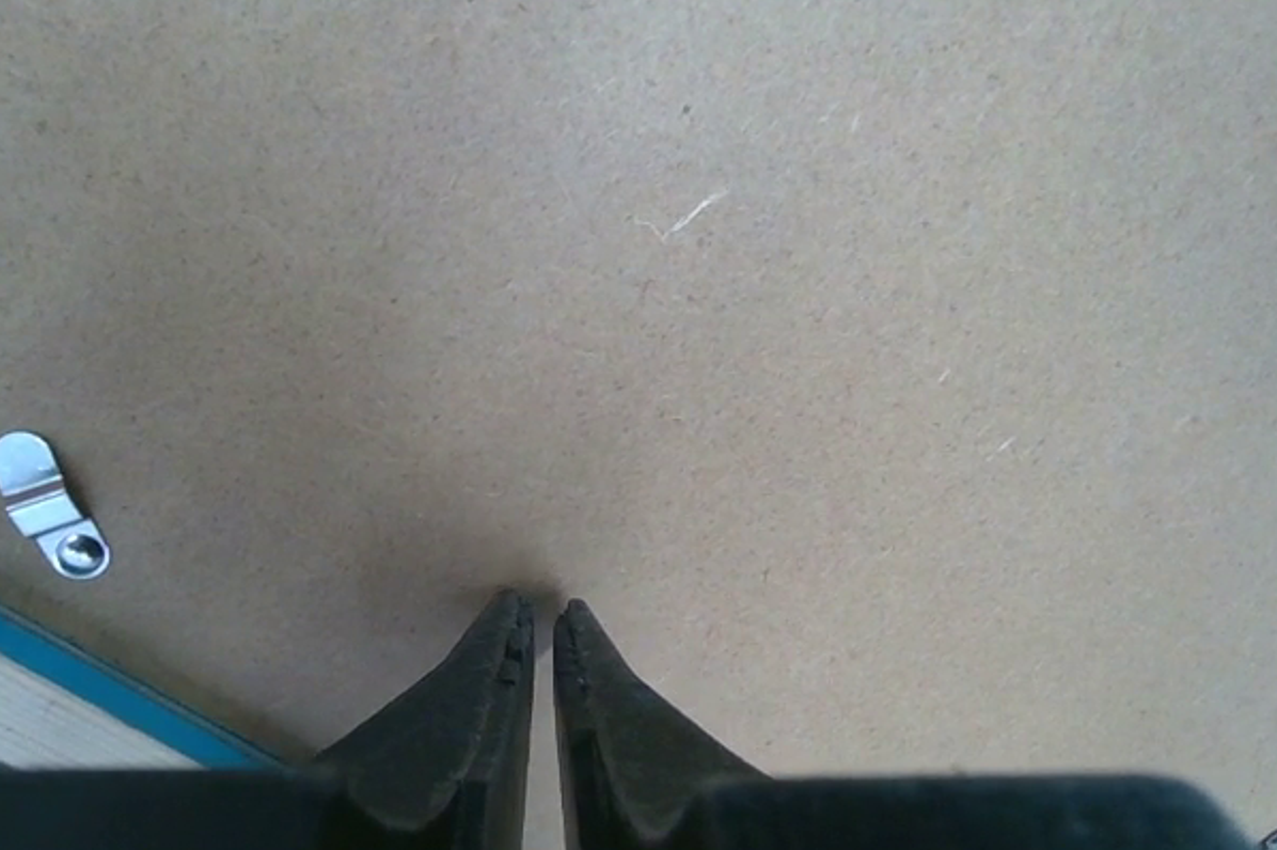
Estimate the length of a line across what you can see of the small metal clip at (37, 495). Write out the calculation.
Real span ≈ 2.2 cm
Edges: (4, 437), (85, 577)
Span in the image = √((85 − 4)² + (577 − 437)²) = 162 px
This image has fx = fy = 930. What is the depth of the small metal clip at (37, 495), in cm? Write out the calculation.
Distance = focal length × real span / span in the image = 930 × 2.2 / 162 = 12.6 cm
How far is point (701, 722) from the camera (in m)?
0.172
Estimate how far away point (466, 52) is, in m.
0.110
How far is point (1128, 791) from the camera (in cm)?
3.3
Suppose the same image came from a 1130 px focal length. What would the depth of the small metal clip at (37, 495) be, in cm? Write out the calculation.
Distance = focal length × real span / span in the image = 1130 × 2.2 / 162 = 15.3 cm
